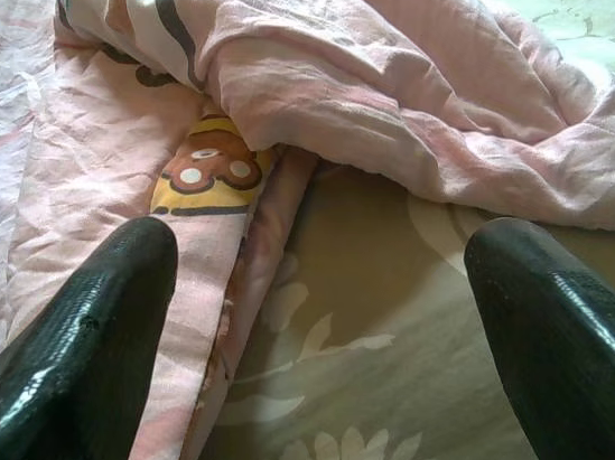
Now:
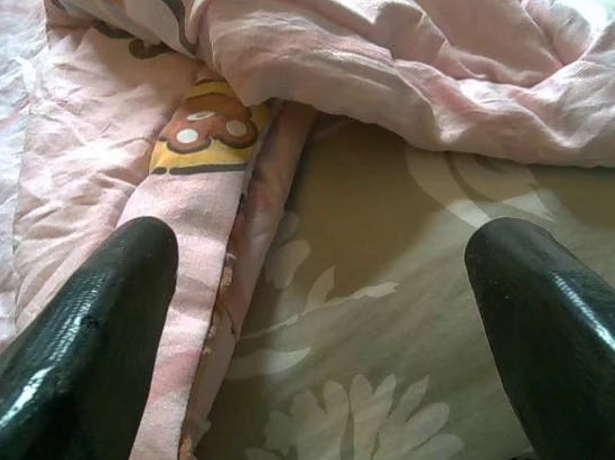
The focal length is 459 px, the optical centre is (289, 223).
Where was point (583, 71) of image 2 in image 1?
[586, 134]
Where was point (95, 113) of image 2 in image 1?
[98, 141]
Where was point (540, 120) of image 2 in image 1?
[543, 180]
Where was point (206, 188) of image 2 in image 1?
[207, 231]
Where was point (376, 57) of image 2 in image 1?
[384, 109]
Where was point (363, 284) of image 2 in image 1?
[360, 335]
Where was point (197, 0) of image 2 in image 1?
[209, 42]
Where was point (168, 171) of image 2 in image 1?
[170, 212]
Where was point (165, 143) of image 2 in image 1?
[168, 181]
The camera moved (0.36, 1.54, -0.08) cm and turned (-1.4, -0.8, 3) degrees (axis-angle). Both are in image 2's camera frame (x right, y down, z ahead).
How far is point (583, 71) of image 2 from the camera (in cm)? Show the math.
In image 1: (586, 134)
Lens distortion: small
With the camera's turn undone = (586, 134) rotated by (1.4, 0.8, -3) degrees = (591, 106)
Shift in y = 106 − 71 = 35 px
Pixels from centre = 106 − 223 = -117 px
Depth = (focal length × move down − pixels from centre × move ahead) / shift = (459 × 1.54 − (-117) × (-0.08)) / 35 = (706.86 − 9.36) / 35 = 697.5 / 35 = 19.9 cm
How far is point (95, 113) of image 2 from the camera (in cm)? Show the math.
In image 1: (98, 141)
Lens distortion: small
With the camera's turn undone = (98, 141) rotated by (1.4, 0.8, -3) degrees = (100, 140)
Shift in y = 140 − 113 = 27 px
Pixels from centre = 140 − 223 = -83 px
Depth = (focal length × move down − pixels from centre × move ahead) / shift = (459 × 1.54 − (-83) × (-0.08)) / 27 = (706.86 − 6.64) / 27 = 700.22 / 27 = 25.9 cm
